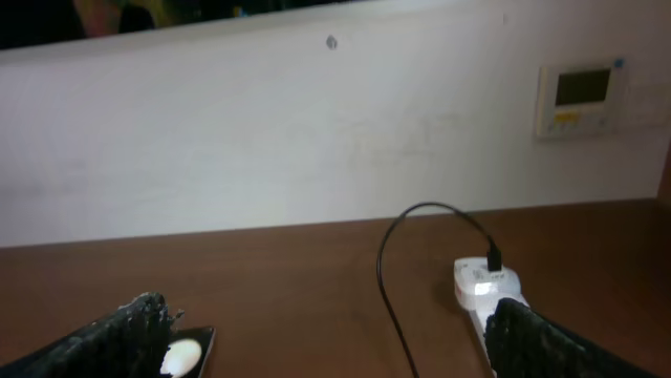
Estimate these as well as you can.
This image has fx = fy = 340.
Measured sideways from the fingers, the position of the white adapter near column 483, row 287 is 172 mm to the right.
The along-axis distance from the fingertips to the white adapter near column 483, row 287 works out to 236 mm.
